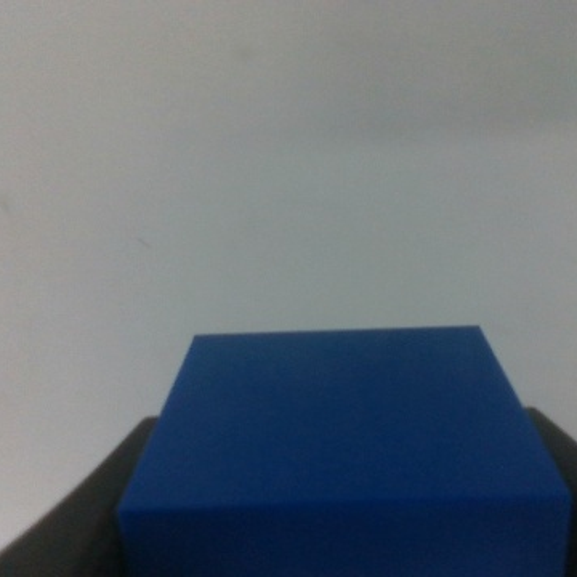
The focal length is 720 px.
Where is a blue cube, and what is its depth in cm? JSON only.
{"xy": [347, 462], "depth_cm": 9.7}
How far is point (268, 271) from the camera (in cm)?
21.2
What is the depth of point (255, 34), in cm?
19.0
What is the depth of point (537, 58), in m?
0.194
